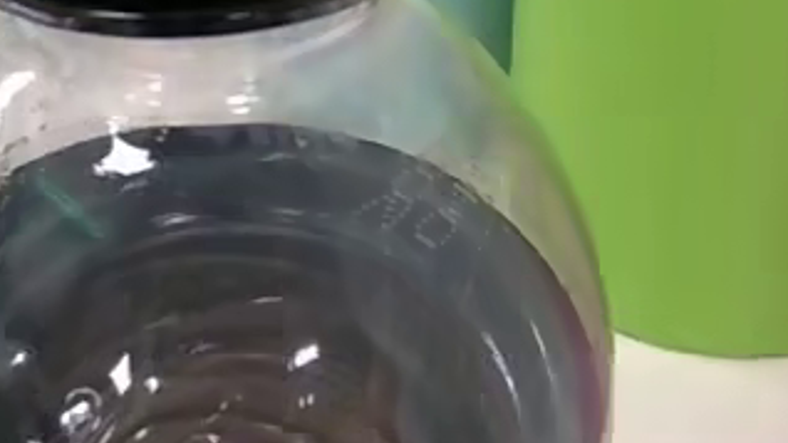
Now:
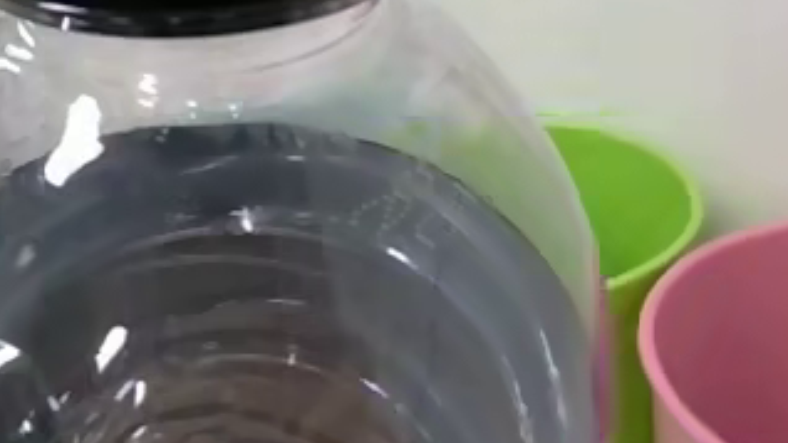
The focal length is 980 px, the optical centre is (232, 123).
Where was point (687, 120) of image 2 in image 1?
out of view
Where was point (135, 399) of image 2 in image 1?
moved
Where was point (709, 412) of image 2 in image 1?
out of view
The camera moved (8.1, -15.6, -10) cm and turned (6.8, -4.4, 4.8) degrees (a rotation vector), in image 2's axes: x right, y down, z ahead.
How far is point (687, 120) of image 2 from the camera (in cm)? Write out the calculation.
Match in image 1: out of view, so can't triangulate
Estimated depth ≈ 43.0 cm
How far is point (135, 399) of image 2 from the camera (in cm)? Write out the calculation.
Match in image 1: it moved, so can't triangulate
Estimated depth ≈ 7.5 cm
